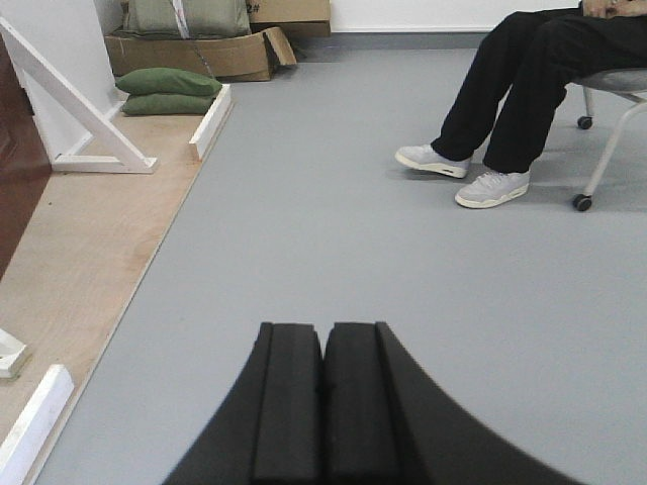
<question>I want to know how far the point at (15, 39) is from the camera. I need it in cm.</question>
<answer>169.4 cm</answer>
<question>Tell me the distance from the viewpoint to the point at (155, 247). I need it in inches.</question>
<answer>62.8 in</answer>
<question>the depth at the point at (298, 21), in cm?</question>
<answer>284.5 cm</answer>
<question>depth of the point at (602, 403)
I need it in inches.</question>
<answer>43.8 in</answer>
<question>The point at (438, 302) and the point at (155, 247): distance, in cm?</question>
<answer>88.9 cm</answer>
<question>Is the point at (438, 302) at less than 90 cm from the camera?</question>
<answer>no</answer>
